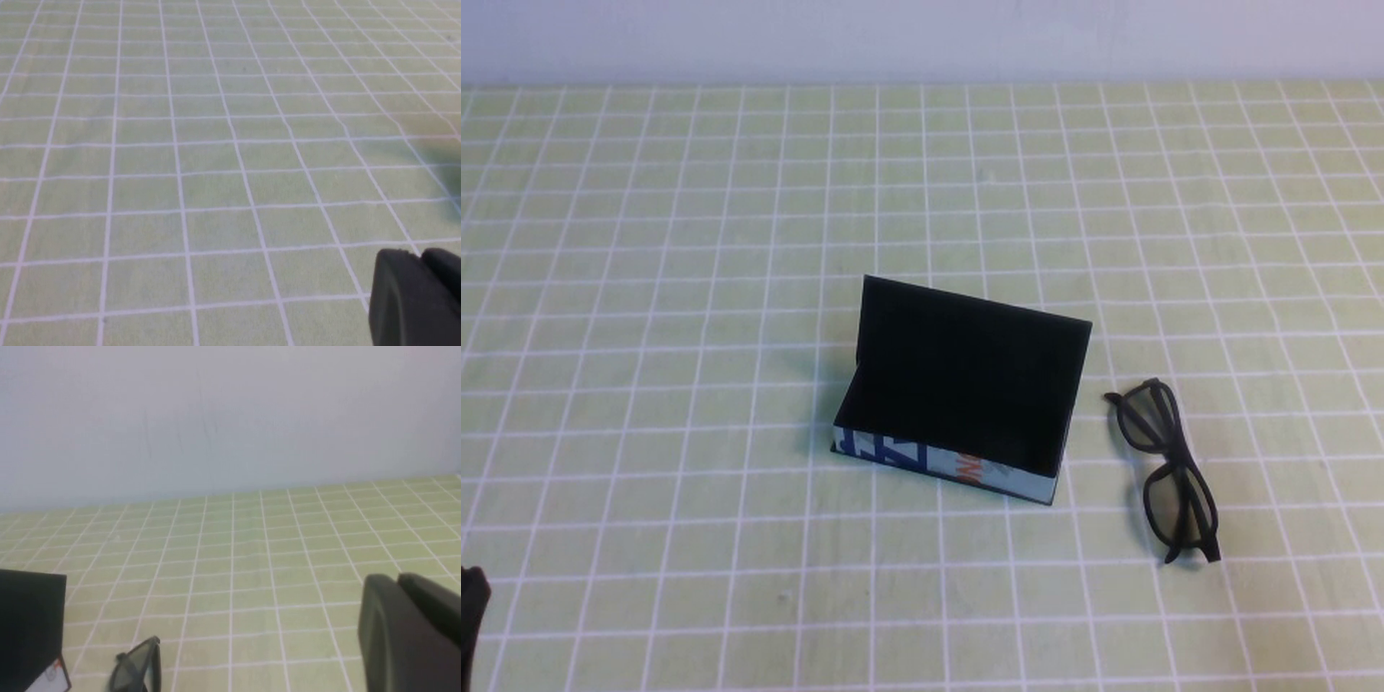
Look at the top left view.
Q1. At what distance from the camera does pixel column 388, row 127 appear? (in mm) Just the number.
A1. 436

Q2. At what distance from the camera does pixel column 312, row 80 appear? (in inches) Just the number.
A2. 19.6

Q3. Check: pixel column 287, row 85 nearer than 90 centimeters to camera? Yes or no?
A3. yes

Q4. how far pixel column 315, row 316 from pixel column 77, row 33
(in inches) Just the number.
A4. 16.4

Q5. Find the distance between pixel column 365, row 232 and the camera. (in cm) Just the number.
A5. 32.8

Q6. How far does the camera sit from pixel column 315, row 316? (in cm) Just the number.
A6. 27.3

